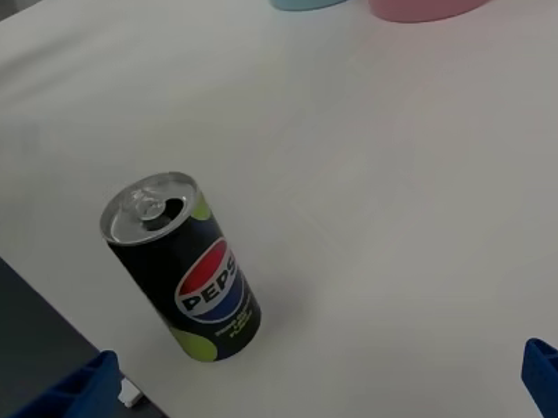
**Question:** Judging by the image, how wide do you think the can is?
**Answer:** I'd estimate 0.049 meters.

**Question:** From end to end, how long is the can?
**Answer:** Roughly 0.111 meters at its longest.

